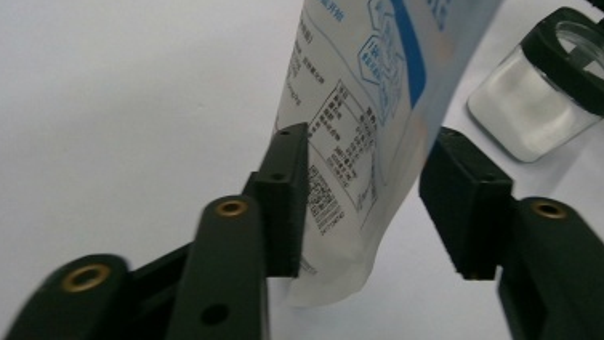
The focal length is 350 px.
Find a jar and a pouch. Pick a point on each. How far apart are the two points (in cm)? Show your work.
Jar: pixel (555, 87), depth ≈ 21.8 cm
Pouch: pixel (369, 52), depth ≈ 7.8 cm
Difference across the image ≈ 13.3 cm
Depth difference = 21.8 − 7.8 = 14.0 cm
Distance = √(difference across the image² + depth difference²) = √(13.3² + 14.0²) = 19.3 cm
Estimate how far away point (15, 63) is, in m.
0.195
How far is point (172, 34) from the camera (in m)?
0.238
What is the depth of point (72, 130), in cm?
18.4
